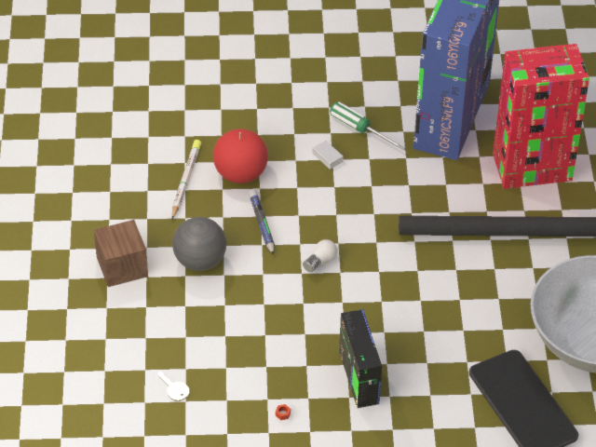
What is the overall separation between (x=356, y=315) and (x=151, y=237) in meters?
0.320

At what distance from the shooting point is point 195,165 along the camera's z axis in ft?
8.551

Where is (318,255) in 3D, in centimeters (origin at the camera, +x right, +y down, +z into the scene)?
(2.6, 4.0, 247.7)

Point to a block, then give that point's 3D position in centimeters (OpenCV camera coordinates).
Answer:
(328, 155), at (3.9, -8.8, 260.5)

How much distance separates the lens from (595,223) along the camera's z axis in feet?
8.250

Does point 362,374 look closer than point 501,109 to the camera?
Yes

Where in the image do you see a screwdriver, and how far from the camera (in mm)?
[356, 120], 2636 mm

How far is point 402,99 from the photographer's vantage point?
2691mm

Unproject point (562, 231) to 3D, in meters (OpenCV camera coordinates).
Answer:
(0.329, 0.010, 2.515)

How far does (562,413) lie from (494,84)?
55.4 centimetres

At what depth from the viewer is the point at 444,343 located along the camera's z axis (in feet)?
7.932

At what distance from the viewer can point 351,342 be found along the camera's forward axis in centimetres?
232.2

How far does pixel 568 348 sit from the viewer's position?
240.8 cm

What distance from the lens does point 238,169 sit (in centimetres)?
254.4

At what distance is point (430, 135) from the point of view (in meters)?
2.600

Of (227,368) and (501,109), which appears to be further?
(501,109)

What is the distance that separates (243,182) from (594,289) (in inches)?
18.33

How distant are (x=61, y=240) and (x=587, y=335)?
0.660 metres
